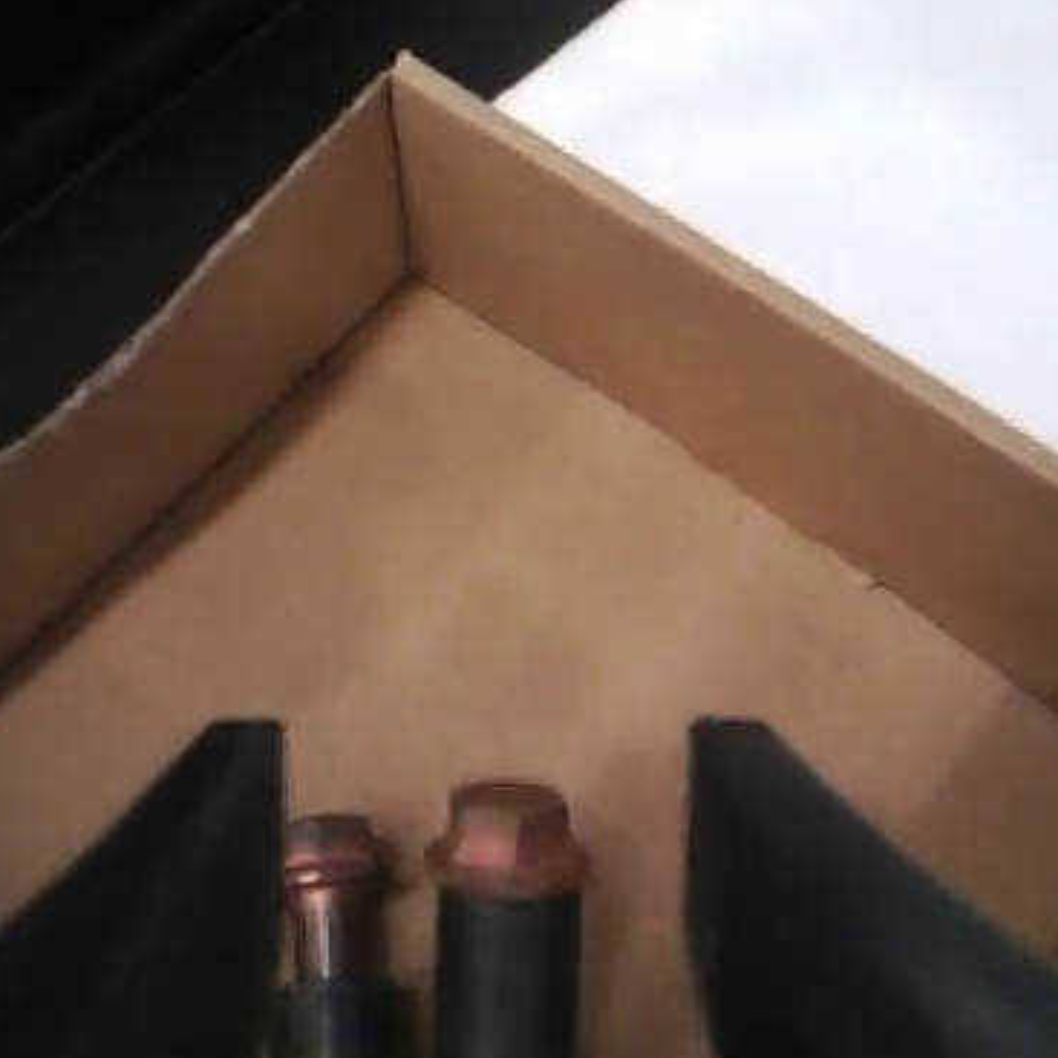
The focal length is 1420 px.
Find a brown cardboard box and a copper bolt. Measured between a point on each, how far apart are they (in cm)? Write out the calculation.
Brown cardboard box: at (479, 479), depth: about 23.1 cm
Copper bolt: at (511, 846), depth: about 18.8 cm
Gap across the image: about 4.7 cm
Depth gap = 23.1 - 18.8 = 4.3 cm
Distance = sqrt(gap across the image^2 + depth gap^2) = sqrt(4.7^2 + 4.3^2) = 6.4 cm
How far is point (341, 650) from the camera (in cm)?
22.0
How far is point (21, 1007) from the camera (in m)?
0.075
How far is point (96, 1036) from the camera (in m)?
0.073
